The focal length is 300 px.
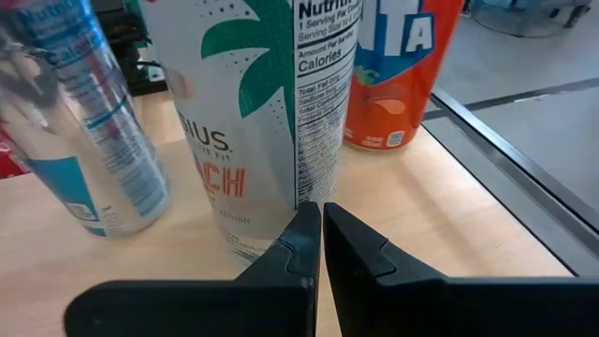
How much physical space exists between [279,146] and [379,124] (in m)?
0.116

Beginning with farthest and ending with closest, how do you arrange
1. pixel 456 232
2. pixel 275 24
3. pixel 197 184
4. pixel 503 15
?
pixel 503 15
pixel 197 184
pixel 456 232
pixel 275 24

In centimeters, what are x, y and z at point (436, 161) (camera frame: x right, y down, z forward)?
(9.9, -0.3, 21.4)

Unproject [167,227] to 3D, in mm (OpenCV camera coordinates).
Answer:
(-77, 36, 178)

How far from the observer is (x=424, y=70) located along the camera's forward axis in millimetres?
170

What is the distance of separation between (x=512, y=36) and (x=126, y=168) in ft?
10.882

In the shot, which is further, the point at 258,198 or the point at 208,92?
the point at 258,198

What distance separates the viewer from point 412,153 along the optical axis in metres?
0.219

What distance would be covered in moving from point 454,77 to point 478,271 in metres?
2.333

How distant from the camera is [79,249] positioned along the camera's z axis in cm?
16.8

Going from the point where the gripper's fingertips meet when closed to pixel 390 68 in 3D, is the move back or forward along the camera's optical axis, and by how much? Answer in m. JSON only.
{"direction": "forward", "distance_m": 0.058}

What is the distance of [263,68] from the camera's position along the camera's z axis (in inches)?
3.05

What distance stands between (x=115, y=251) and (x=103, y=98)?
0.294 ft

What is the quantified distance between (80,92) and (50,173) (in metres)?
0.042

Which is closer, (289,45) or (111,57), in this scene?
(289,45)

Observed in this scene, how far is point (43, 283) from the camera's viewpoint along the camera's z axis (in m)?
0.155

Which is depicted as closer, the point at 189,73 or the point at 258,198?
the point at 189,73

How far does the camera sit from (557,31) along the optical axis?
8.704 feet

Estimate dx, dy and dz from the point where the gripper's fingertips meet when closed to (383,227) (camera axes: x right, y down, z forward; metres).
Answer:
(0.040, 0.018, 0.068)

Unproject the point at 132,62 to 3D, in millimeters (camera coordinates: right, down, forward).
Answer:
(-271, -169, 495)

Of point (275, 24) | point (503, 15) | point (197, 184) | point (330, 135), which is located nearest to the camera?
point (275, 24)

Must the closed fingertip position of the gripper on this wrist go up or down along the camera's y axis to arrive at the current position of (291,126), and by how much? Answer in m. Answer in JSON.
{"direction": "up", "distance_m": 0.030}

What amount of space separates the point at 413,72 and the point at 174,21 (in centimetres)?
13.6

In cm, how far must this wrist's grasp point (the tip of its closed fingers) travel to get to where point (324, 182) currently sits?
1.7

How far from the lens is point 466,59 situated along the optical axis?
7.591 feet

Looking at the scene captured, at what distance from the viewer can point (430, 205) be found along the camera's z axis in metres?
0.188

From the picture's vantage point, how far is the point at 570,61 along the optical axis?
228.3cm
